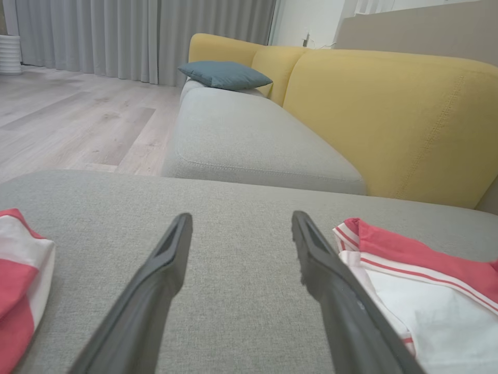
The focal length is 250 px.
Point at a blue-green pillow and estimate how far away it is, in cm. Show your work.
Pixel: (220, 74)
Endpoints: (185, 74), (266, 76)
Span in pixels = sqrt((266 - 185)**2 + (76 - 74)**2) = 81 px
True span ~ 54.8 cm
Depth = focal length * true span / span in pixels = 250 * 54.8 / 81 = 169.1 cm
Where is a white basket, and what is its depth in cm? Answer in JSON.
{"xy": [8, 47], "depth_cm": 230.9}
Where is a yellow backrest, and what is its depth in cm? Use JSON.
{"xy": [420, 116], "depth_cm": 61.3}
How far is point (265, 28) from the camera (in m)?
3.254
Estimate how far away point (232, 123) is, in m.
0.811
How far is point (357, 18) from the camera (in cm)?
145.3
